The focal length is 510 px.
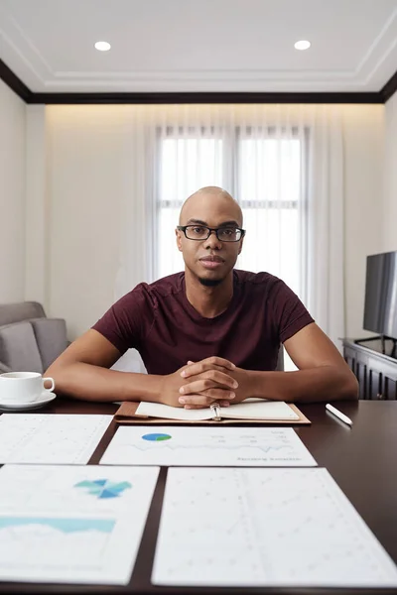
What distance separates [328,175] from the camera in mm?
4523

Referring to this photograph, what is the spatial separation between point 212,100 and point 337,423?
391cm

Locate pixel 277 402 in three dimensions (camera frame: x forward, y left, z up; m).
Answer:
(1.22, -0.19, -0.25)

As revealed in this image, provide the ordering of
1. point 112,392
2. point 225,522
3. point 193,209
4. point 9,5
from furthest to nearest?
point 9,5 → point 193,209 → point 112,392 → point 225,522

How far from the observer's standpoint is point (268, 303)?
170cm

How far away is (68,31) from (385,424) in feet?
11.2

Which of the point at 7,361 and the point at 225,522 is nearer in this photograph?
the point at 225,522

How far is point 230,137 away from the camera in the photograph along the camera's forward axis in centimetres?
452

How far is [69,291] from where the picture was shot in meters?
4.64

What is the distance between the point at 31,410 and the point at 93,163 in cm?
380

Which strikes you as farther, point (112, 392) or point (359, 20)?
point (359, 20)

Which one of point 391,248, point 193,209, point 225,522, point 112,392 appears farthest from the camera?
point 391,248

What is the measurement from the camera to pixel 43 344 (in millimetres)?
3805

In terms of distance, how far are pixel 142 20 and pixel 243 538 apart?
3463 mm

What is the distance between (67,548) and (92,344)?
103cm

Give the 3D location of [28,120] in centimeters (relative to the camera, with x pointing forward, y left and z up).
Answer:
(453, 151, 157)

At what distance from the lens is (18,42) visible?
11.7 ft

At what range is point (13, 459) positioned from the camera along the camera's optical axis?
30.9 inches

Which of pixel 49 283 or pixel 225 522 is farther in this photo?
pixel 49 283

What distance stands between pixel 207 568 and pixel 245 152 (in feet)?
14.4

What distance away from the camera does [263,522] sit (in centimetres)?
57

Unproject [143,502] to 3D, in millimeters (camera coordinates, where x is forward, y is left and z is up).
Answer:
(619, 67, -248)

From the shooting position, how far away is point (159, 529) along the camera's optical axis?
55 cm
